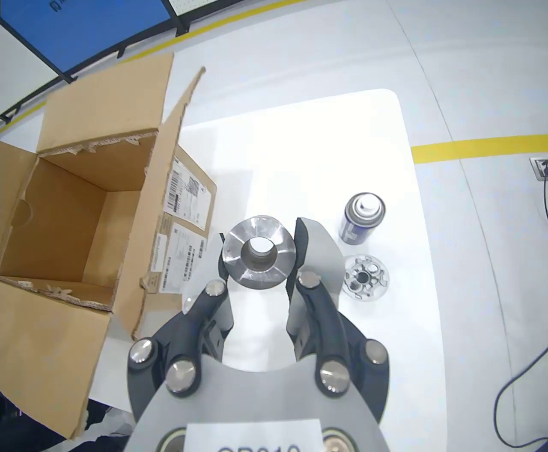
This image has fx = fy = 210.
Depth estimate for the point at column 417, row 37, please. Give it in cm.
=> That's 116.7cm.
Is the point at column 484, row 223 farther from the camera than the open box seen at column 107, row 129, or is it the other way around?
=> The farther one is the point at column 484, row 223.
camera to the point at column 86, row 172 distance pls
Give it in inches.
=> About 15.6in from the camera.
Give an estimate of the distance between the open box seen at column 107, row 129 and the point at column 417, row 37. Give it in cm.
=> Around 181.3cm.
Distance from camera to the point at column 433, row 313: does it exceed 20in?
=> no
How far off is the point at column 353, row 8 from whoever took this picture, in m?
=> 1.363m, roughly.
